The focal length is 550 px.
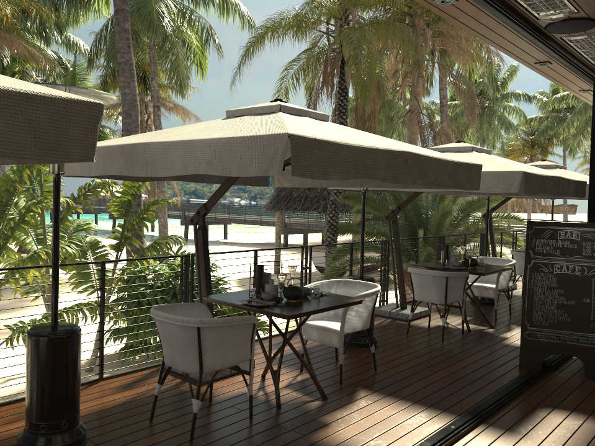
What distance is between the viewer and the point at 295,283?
23.0 metres

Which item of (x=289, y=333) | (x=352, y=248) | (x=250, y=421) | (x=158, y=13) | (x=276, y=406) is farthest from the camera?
(x=158, y=13)

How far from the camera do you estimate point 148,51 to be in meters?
23.4

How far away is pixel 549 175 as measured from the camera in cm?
589

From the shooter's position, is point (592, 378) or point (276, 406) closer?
point (276, 406)

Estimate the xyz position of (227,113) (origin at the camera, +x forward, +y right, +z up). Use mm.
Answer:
(4315, -552, 860)

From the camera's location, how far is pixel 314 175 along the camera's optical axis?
9.43 feet

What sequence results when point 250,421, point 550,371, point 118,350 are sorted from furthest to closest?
point 118,350 > point 550,371 > point 250,421

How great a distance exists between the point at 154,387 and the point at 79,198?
6.56 m

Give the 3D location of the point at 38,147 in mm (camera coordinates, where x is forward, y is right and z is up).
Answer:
(1784, -841, 244)

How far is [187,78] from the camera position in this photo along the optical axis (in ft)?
80.0

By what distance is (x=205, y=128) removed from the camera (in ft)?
12.2

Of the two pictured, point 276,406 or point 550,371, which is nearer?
point 276,406

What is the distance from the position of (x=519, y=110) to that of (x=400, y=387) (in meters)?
49.8

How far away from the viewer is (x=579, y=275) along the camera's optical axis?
516 cm

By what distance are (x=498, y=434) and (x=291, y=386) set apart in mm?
1619

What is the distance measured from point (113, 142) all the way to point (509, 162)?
4379mm

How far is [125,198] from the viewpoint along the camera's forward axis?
1030cm

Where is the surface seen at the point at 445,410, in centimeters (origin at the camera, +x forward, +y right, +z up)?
(414, 110, -140)

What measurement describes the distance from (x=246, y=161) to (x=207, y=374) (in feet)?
7.67

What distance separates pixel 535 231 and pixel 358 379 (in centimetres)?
230

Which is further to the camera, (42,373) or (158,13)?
(158,13)

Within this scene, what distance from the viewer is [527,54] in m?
5.19
